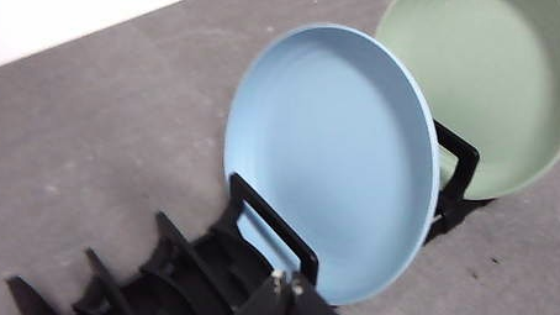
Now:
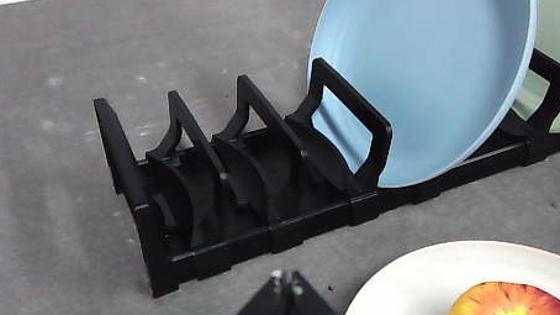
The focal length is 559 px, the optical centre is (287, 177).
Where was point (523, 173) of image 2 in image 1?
[444, 242]
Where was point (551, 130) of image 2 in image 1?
[465, 197]
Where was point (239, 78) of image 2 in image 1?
[156, 214]
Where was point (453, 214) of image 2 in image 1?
[385, 305]
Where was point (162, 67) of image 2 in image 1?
[71, 169]
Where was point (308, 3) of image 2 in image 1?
[213, 55]
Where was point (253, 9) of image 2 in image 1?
[156, 72]
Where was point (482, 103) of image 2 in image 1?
[398, 224]
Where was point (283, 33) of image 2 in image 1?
[192, 101]
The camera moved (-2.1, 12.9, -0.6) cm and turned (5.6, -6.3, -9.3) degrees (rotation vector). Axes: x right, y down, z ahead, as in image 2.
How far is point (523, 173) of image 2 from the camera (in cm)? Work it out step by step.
Same point in image 1: (444, 242)
Lens distortion: small
Without the rotation = (444, 242) rotated by (-5.6, 6.3, 9.3) degrees = (498, 333)
Disparity in y = 333 - 173 = 160 px
Pixels from centre = 333 - 177 = 156 px
Depth = (focal length × move down - pixels from centre × move ahead) / disparity = (559 × 12.9 - 156 × (-0.6)) / 160 = (7211.1 - (-93.6)) / 160 = 7304.7 / 160 = 45.7 cm
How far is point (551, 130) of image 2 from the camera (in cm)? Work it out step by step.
Same point in image 1: (465, 197)
Lens distortion: small
Without the rotation = (465, 197) rotated by (-5.6, 6.3, 9.3) degrees = (527, 289)
Disparity in y = 289 - 130 = 159 px
Pixels from centre = 289 - 177 = 112 px
Depth = (focal length × move down - pixels from centre × move ahead) / disparity = (559 × 12.9 - 112 × (-0.6)) / 159 = (7211.1 - (-67.2)) / 159 = 7278.3 / 159 = 45.8 cm
